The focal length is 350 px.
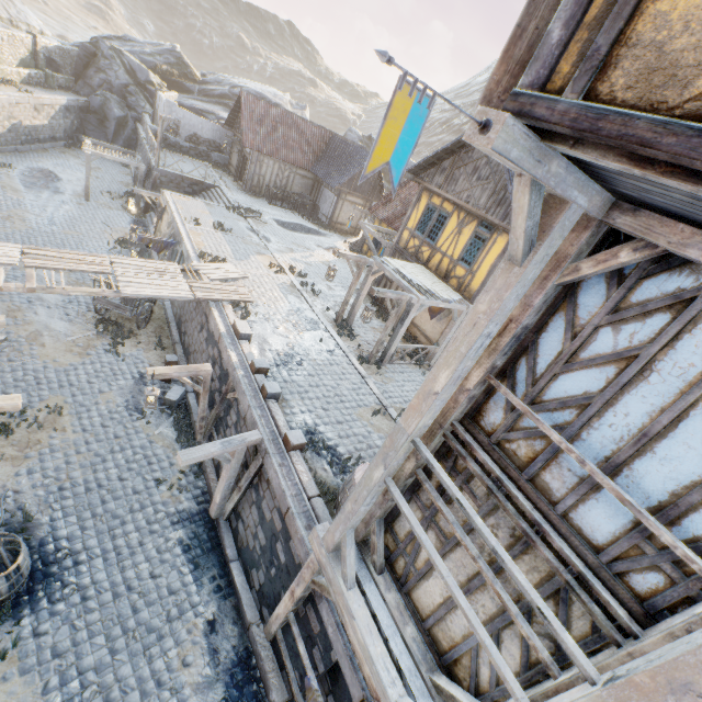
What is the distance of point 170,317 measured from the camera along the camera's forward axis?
50.6ft

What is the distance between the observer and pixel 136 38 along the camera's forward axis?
122ft

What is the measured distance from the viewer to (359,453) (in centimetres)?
914

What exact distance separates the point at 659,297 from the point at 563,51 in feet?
7.50

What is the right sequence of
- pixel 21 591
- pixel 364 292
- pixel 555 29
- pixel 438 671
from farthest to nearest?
pixel 364 292 → pixel 21 591 → pixel 438 671 → pixel 555 29

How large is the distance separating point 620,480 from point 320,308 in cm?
1286

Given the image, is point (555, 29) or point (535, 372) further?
point (535, 372)

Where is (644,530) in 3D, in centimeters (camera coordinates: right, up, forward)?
(267, -163, 319)

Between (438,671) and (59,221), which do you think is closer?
(438,671)

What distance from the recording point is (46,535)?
792cm

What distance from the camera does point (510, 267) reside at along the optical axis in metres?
3.25

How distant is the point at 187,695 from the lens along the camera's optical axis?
6516 mm

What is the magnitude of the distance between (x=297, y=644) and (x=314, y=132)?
32.0 meters

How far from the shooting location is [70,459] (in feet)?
31.0

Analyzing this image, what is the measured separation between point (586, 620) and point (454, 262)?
41.6ft

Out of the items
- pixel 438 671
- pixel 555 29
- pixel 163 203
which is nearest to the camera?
pixel 555 29

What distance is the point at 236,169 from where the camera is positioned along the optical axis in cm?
2730

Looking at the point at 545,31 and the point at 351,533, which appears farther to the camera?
the point at 351,533

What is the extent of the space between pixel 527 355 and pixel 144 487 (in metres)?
10.1

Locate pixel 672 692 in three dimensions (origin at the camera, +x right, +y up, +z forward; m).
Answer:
(2.13, -2.26, 2.32)

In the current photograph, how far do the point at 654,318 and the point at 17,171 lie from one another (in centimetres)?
3190

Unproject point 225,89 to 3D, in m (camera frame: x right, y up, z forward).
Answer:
(-13.91, 28.97, 38.88)

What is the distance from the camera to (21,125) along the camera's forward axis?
2408cm
